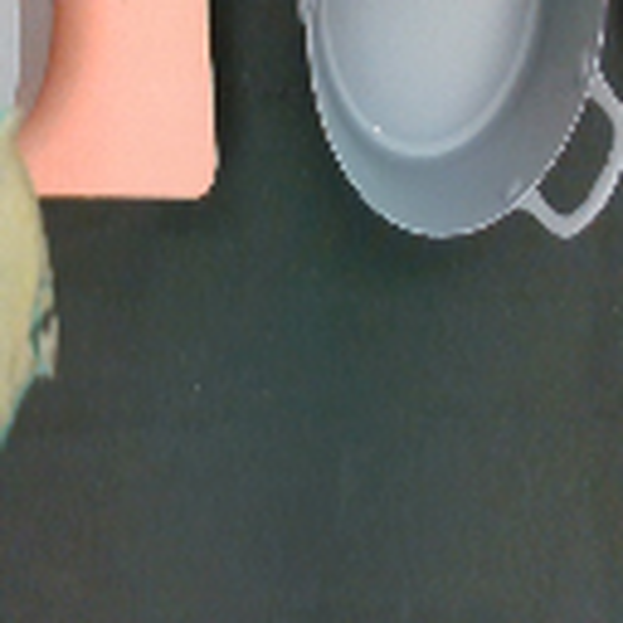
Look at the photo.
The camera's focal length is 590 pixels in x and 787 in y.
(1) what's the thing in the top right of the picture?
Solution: it looks like a grey pot or pan with a loop handle.
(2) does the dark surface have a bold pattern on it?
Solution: no, it looks mostly plain and dark, with just some faint speckling.
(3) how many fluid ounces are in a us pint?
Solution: 16 fluid ounces
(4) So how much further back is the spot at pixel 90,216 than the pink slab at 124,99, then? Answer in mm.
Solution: 49 millimetres
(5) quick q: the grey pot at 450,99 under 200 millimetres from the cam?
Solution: no
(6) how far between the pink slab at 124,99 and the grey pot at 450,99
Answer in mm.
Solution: 154 millimetres
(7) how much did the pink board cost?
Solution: can't tell from a photo
